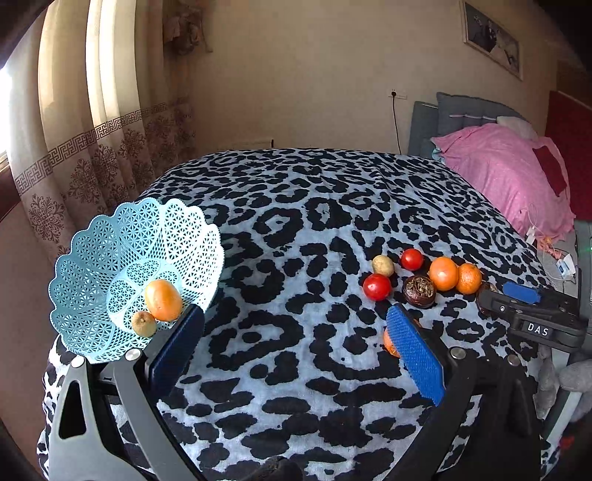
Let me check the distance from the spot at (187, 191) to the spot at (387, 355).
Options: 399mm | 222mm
399mm
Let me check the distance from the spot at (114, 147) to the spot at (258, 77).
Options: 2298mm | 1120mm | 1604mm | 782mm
1120mm
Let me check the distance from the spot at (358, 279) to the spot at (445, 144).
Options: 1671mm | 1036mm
1671mm
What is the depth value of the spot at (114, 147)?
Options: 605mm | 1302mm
605mm
